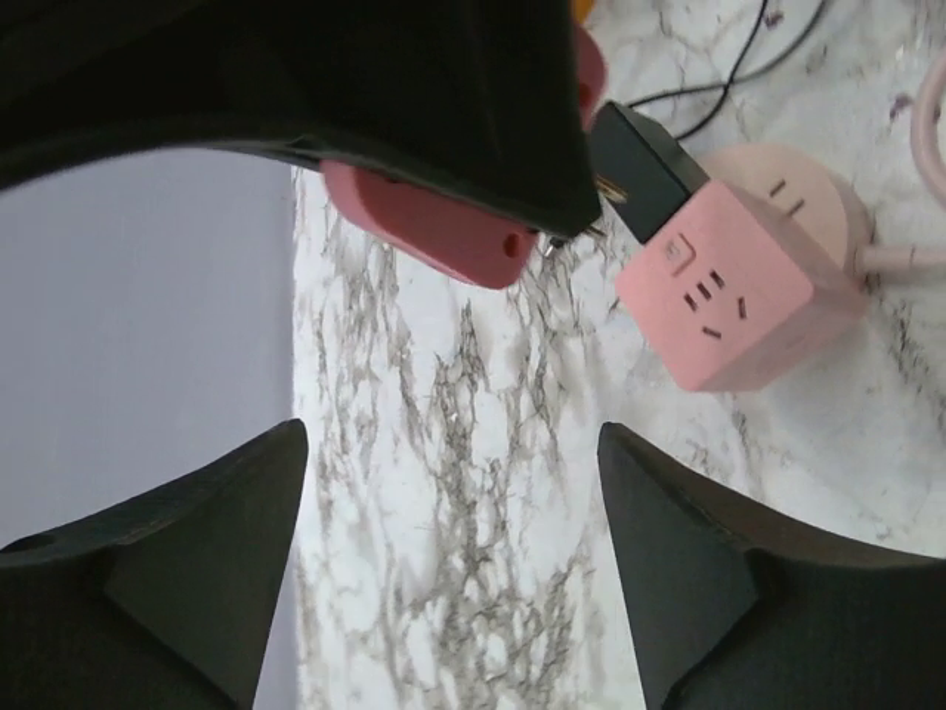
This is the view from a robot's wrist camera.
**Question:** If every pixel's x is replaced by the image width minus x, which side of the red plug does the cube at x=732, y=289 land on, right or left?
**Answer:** left

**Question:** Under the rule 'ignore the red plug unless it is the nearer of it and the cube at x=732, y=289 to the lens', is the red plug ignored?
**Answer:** no

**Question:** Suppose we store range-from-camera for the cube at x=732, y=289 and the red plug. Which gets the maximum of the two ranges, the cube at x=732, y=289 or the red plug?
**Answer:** the cube

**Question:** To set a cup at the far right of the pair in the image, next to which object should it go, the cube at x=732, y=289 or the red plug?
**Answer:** the cube

